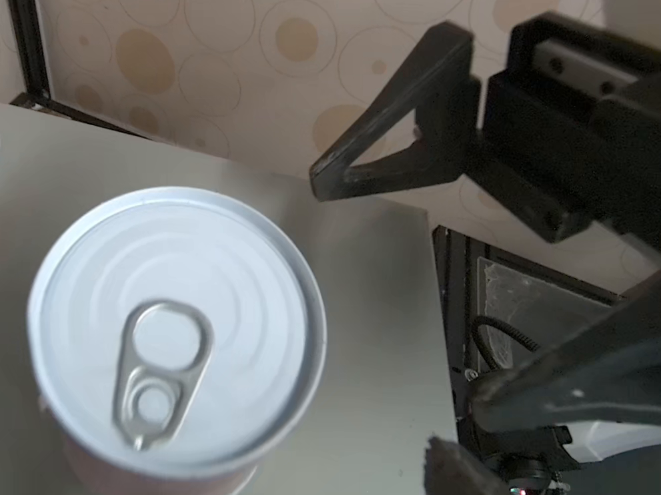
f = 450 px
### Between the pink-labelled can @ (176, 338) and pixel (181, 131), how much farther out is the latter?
Roughly 0.634 meters.

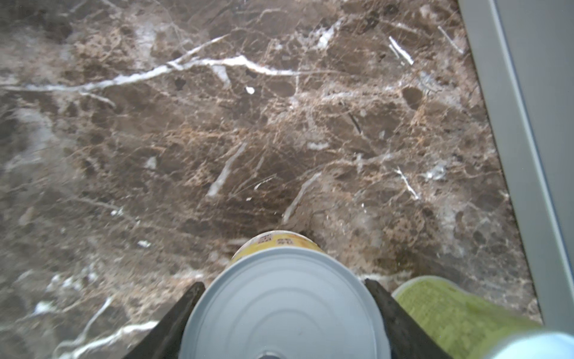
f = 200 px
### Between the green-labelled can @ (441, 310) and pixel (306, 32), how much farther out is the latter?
Roughly 0.044 meters.

